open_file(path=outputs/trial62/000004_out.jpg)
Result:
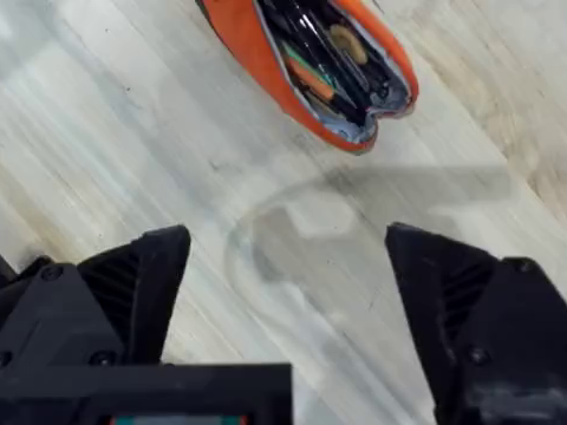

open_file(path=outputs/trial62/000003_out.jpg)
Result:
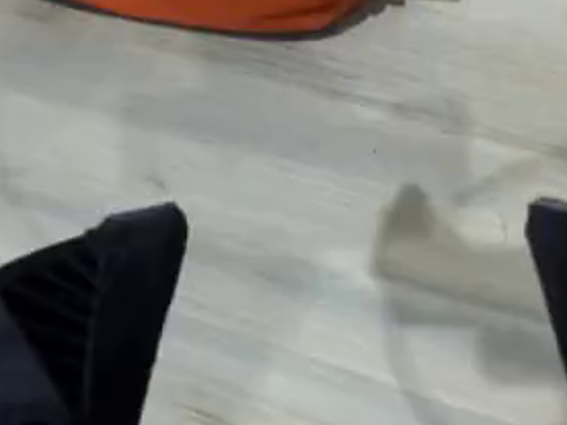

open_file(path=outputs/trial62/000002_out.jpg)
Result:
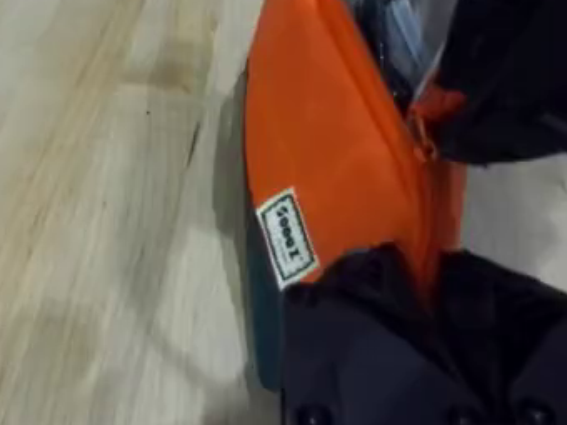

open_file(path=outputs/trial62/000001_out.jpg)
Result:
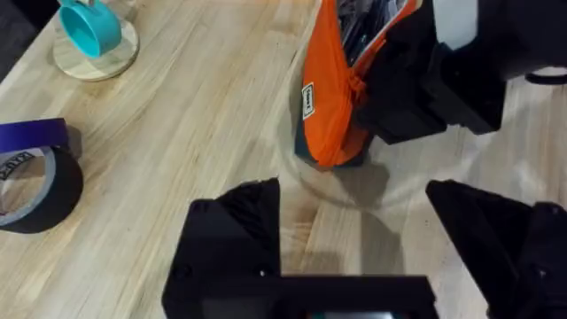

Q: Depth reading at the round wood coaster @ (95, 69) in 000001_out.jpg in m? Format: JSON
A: {"value_m": 0.387}
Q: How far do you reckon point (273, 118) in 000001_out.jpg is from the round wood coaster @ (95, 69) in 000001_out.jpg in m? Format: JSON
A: {"value_m": 0.223}
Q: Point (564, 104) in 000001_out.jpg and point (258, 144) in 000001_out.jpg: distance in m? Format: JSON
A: {"value_m": 0.383}
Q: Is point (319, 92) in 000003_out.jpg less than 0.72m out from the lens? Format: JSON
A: {"value": true}
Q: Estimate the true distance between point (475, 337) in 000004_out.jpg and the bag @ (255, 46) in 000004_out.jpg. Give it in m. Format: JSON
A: {"value_m": 0.273}
